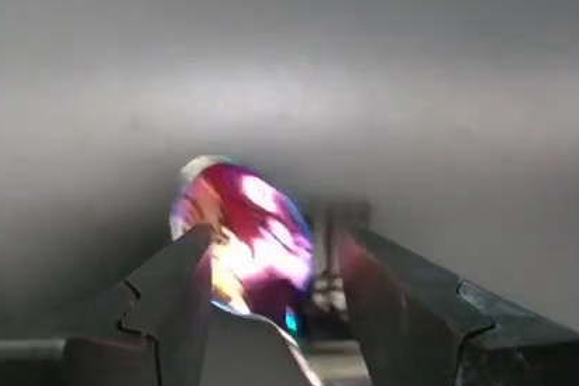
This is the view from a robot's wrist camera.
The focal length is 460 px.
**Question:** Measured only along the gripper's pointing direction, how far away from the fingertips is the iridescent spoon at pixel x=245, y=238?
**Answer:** 0.7 in

